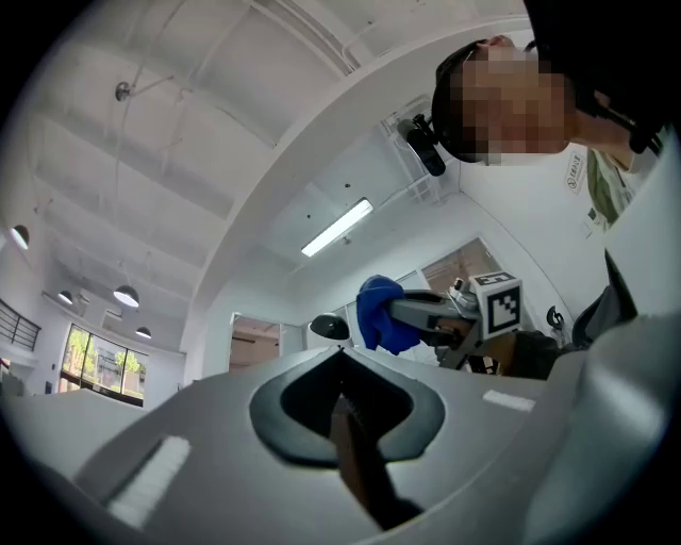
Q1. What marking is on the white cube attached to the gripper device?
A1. It has a black-and-white square pattern like a fiducial marker.

Q2. Which is further into the scene, the cloth at (380, 313) or pixel (471, 186)?
A2. Pixel (471, 186).

Q3. How much distance separates the camera from pixel (318, 296)? No need to be exact.
A3. About 3.3 m.

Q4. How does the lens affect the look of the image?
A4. It is a wide fisheye view with curved lines and dark corners.

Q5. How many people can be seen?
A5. One person

